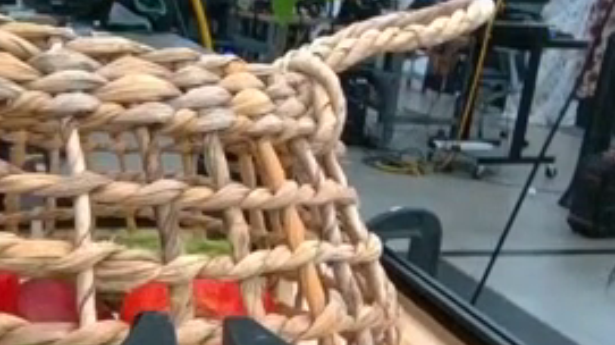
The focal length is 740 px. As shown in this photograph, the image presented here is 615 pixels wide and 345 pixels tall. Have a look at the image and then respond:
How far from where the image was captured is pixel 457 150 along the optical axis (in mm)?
5286

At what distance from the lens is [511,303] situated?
10.487ft

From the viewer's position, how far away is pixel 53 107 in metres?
0.164

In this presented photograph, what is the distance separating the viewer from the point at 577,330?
9.861 ft

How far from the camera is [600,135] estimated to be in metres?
4.614

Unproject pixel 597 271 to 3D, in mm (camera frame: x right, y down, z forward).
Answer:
(1298, 464, 3741)

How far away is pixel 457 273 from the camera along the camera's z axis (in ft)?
11.162

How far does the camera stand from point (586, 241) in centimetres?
412.4

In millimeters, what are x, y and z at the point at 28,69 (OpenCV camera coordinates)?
(-67, -25, 170)

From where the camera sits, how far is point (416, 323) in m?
0.607

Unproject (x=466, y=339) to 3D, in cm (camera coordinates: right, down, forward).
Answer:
(11.5, 12.6, 58.6)

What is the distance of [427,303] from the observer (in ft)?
2.118
